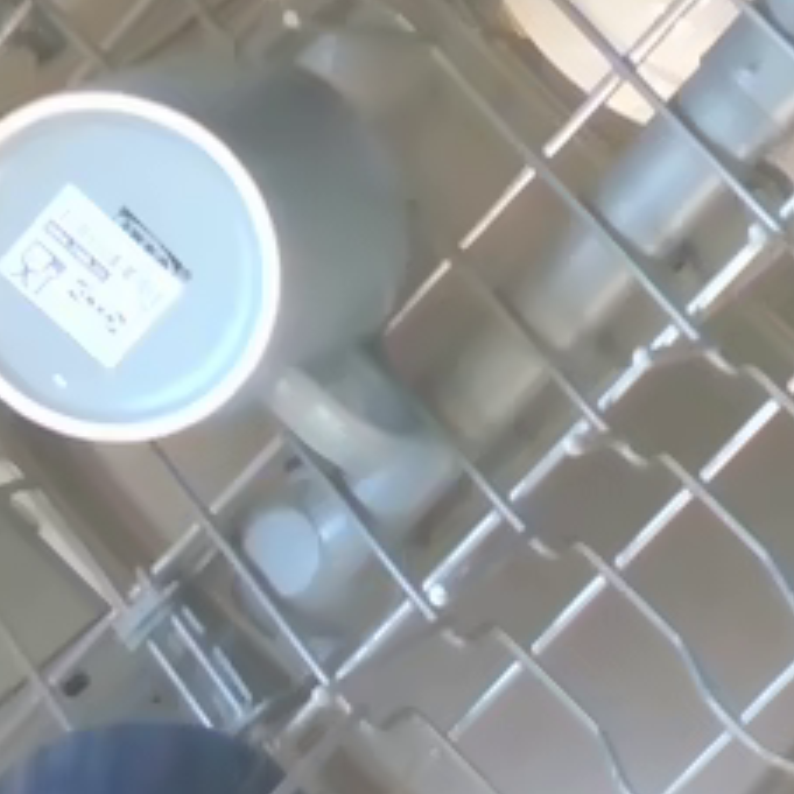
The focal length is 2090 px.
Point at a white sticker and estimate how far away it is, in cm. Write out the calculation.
Pixel: (96, 274)
Endpoints: (38, 219), (152, 323)
Size in the image = √((152 − 38)² + (323 − 219)²) = 154 px
Actual size ≈ 3.3 cm
Depth = focal length × actual size / size in the image = 2090 × 3.3 / 154 = 44.8 cm
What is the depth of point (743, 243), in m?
0.523
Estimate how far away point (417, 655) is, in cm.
55.9
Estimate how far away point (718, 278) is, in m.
0.516
